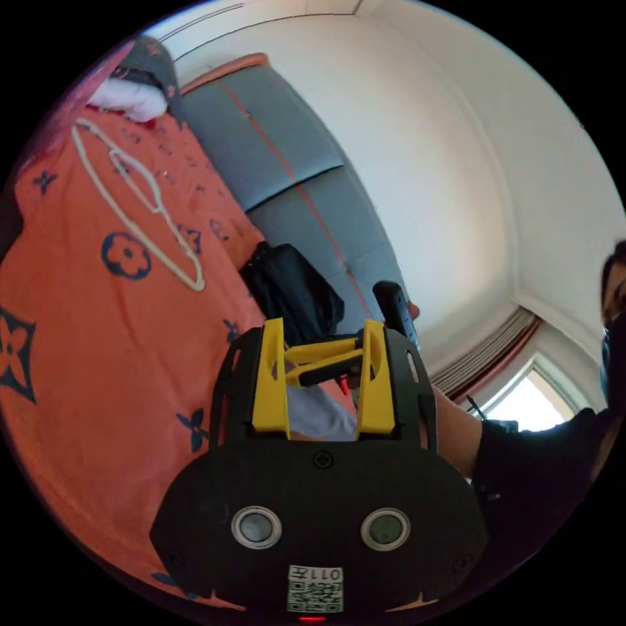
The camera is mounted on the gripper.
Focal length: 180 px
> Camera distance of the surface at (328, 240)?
96.3 cm
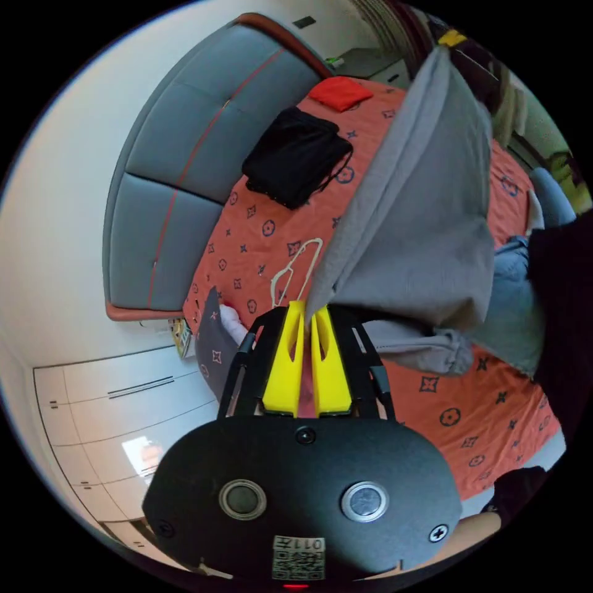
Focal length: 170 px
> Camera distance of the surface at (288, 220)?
71.1 cm
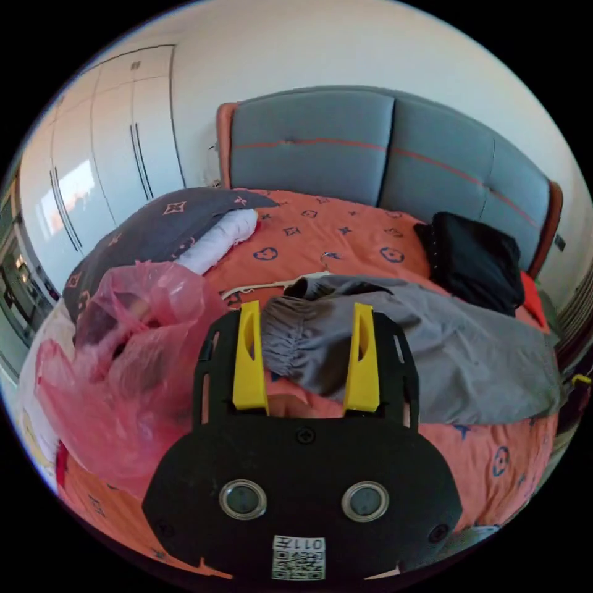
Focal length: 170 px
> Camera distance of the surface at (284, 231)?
60.1 cm
